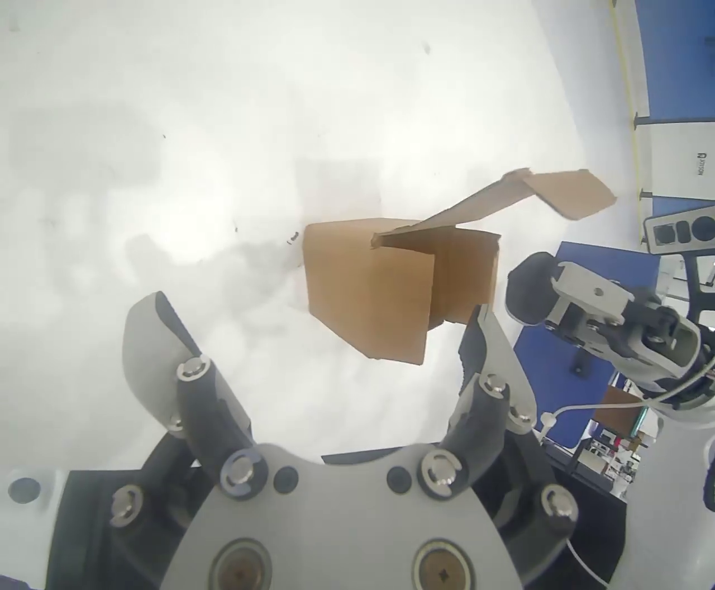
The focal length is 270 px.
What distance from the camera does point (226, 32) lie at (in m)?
0.148

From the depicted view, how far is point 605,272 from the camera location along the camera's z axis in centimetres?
50.3

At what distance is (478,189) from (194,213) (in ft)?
1.014

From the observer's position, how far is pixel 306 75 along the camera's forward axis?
18.0 centimetres

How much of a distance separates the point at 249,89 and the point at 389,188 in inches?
5.27

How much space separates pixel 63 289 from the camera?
14.0 cm

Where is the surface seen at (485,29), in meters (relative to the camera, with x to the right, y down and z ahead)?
(0.144, -0.275, 0.255)

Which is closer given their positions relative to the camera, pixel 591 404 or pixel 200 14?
pixel 200 14

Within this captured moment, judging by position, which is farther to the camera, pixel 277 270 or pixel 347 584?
pixel 277 270

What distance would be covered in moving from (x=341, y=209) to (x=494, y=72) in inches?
9.76

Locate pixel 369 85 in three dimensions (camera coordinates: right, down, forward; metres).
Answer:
(0.018, -0.166, 0.206)

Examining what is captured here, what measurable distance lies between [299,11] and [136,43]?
4.08 inches

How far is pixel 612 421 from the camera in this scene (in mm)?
478

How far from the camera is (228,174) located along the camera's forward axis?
171 millimetres

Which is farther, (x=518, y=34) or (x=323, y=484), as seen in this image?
(x=518, y=34)

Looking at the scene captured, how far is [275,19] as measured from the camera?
159mm

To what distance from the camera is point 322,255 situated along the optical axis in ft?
0.626

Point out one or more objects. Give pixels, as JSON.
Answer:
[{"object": "carton", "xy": [364, 290]}]
